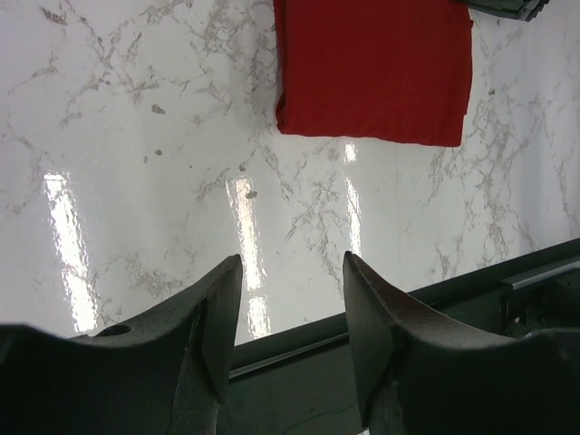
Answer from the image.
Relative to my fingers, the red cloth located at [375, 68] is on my right.
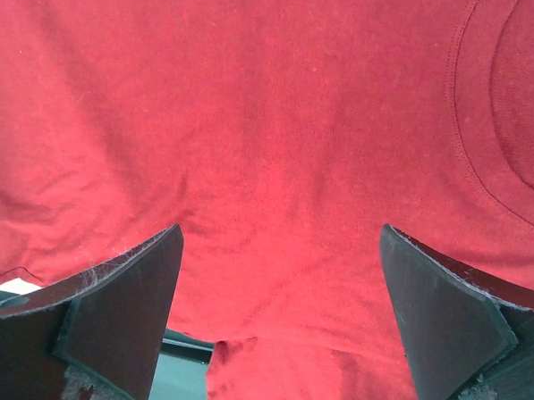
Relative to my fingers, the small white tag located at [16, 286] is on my left.
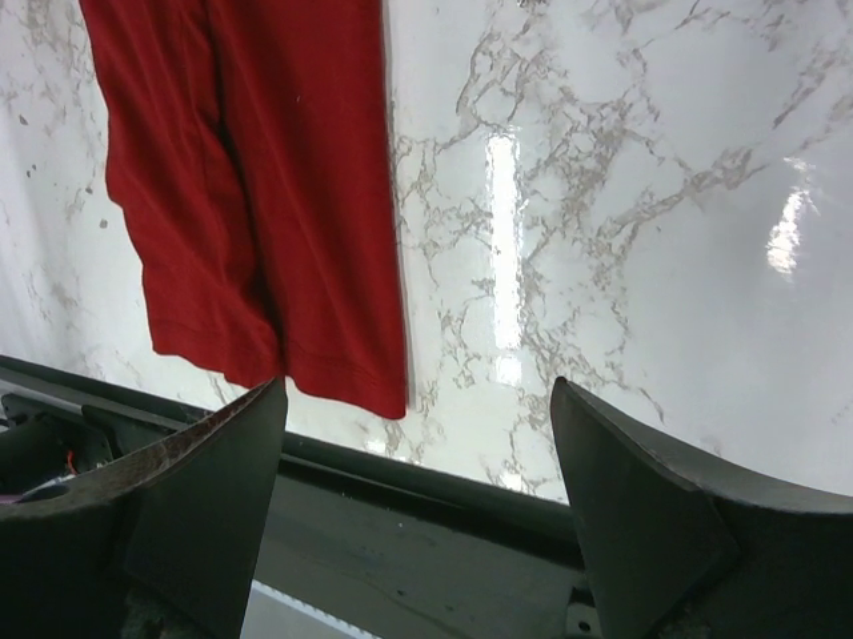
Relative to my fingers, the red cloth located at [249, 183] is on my left.
